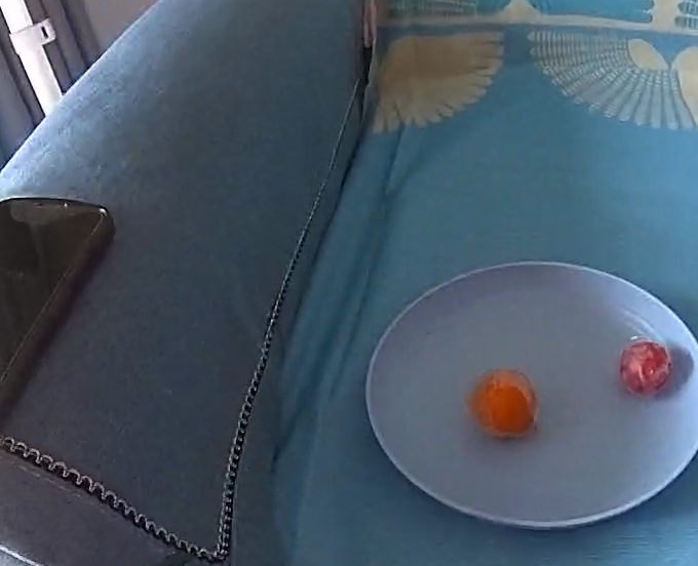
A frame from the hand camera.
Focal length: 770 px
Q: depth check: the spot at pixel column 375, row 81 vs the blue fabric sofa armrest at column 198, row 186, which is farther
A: the spot at pixel column 375, row 81
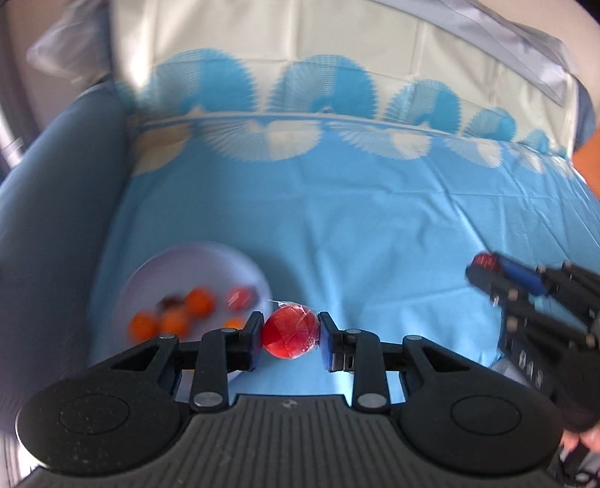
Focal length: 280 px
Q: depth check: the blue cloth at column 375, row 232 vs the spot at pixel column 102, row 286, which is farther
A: the blue cloth at column 375, row 232
